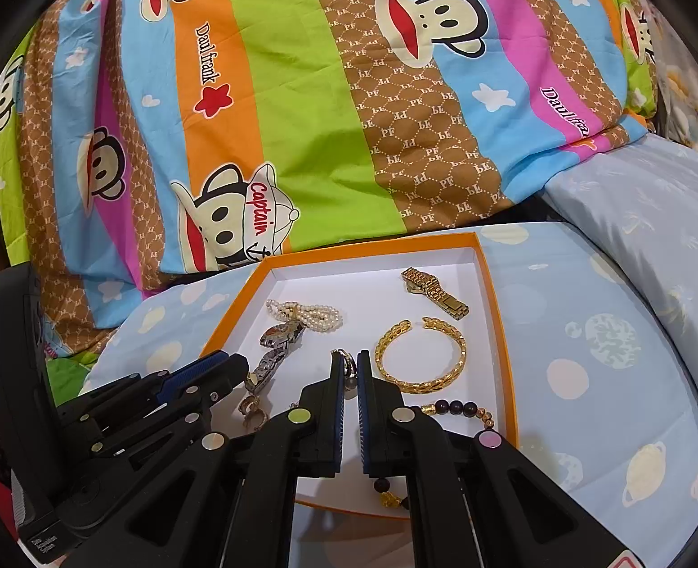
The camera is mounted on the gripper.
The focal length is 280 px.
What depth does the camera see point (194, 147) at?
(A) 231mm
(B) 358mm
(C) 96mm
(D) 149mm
B
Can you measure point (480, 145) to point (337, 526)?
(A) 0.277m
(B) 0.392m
B
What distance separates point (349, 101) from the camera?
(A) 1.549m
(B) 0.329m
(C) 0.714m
B
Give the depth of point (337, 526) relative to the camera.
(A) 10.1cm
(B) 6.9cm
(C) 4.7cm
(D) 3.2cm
A
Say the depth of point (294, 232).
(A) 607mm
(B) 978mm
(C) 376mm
C
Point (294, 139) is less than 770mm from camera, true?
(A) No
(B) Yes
B
